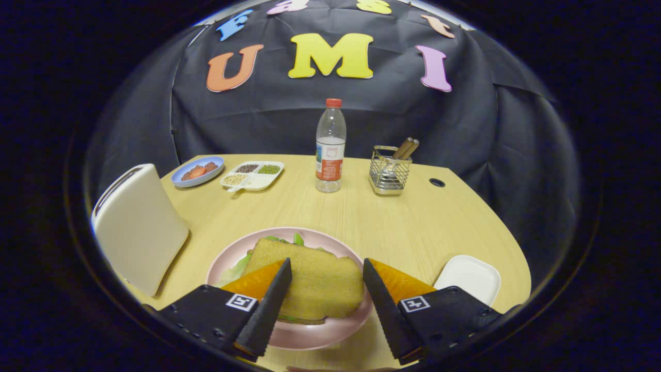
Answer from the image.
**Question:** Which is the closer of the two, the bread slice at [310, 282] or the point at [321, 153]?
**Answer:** I'd say the bread slice at [310, 282].

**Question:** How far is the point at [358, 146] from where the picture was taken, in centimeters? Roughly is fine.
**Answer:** It's 71 centimeters away.

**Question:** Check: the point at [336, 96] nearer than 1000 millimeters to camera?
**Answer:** yes

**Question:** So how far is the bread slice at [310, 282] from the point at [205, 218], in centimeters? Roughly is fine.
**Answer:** Somewhere around 29 centimeters.

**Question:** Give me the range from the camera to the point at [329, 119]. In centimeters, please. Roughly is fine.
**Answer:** Somewhere near 30 centimeters.

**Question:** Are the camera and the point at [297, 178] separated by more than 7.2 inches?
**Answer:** yes

